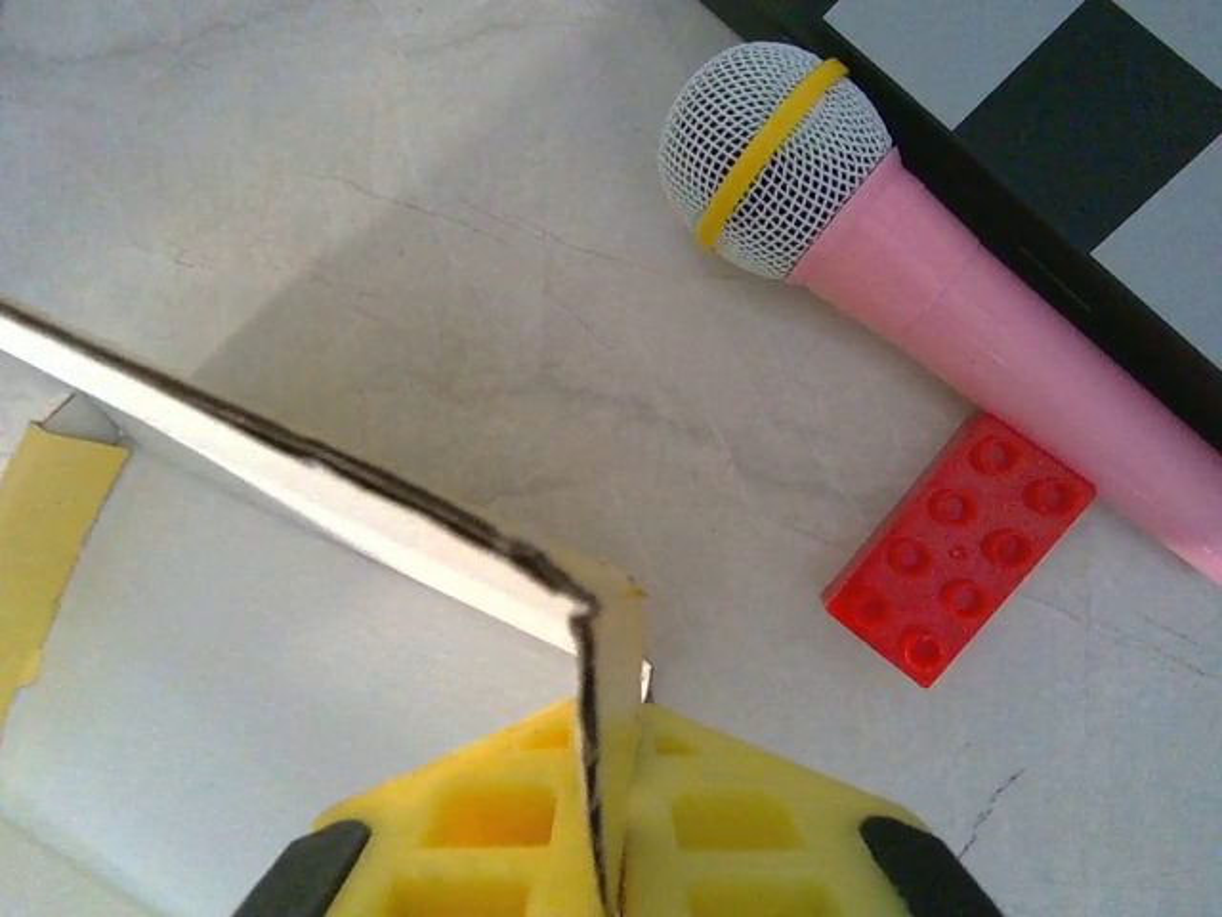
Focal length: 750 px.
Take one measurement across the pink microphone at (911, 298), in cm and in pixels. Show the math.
Physical size ≈ 14.6 cm
Endpoints: (695, 75), (1122, 515)
Size in pixels = √((1122 − 695)² + (515 − 75)²) = 613 px
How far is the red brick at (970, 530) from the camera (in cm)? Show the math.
Physical size ≈ 6.3 cm
Endpoints: (873, 648), (1039, 448)
Size in pixels = √((1039 − 873)² + (648 − 448)²) = 260 px
Depth = focal length × physical size ÷ size in pixels = 750 × 6.3 ÷ 260 = 18.2 cm
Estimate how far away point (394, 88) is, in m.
0.24
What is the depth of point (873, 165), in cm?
16.6
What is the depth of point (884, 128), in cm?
17.0
